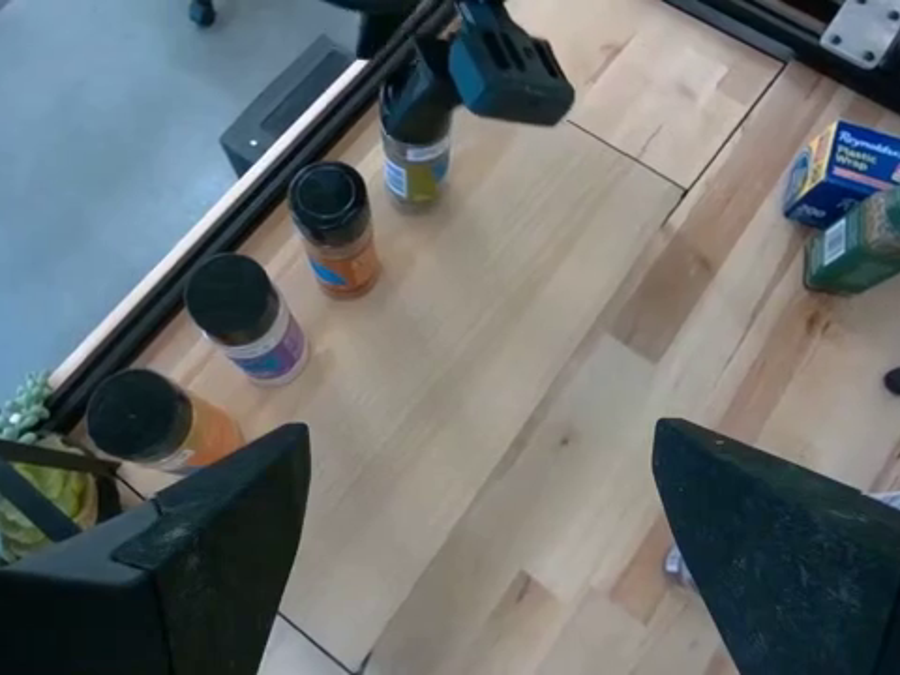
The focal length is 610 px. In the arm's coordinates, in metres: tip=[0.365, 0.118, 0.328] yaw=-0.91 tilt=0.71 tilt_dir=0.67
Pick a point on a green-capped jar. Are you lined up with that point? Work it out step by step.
Green-capped jar: at (889, 233)
Going straight down, the gripper lands at: (441, 537)
Error right in the picture ≈ 0.293 m
Error up in the picture ≈ 0.186 m
Picture right, in the arm's axes = (cos(yaw), sin(yaw)) = (cos(-0.91), sin(-0.91)) = (0.614, -0.790)
Picture up, in the arm's axes = (-sin(yaw), cos(yaw)) = (0.790, 0.614)
Move = error right × picture right + error up × picture up = 0.293 × (0.614, -0.790) + 0.186 × (0.790, 0.614) = (0.327, -0.117) m
Target = tip + move = (0.365, 0.118) + (0.327, -0.117) = (0.692, 0.001) m
Length of the move = √(0.327² + (-0.117)²) = 0.347 m
Lined up (within 0.02 m)? 0.347 ≥ 0.02, so no
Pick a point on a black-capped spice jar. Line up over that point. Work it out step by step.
Black-capped spice jar: at (235, 302)
Going straight down, the gripper lands at: (441, 537)
Error right in the picture ≈ -0.106 m
Error up in the picture ≈ 0.106 m
Picture right, in the arm's axes = (cos(yaw), sin(yaw)) = (cos(-0.91), sin(-0.91)) = (0.614, -0.790)
Picture up, in the arm's axes = (-sin(yaw), cos(yaw)) = (0.790, 0.614)
Move = error right × picture right + error up × picture up = -0.106 × (0.614, -0.790) + 0.106 × (0.790, 0.614) = (0.019, 0.149) m
Target = tip + move = (0.365, 0.118) + (0.019, 0.149) = (0.384, 0.267) m
Length of the move = √(0.019² + 0.149²) = 0.150 m
Lined up before the move (within 0.02 m)? 0.150 ≥ 0.02, so no
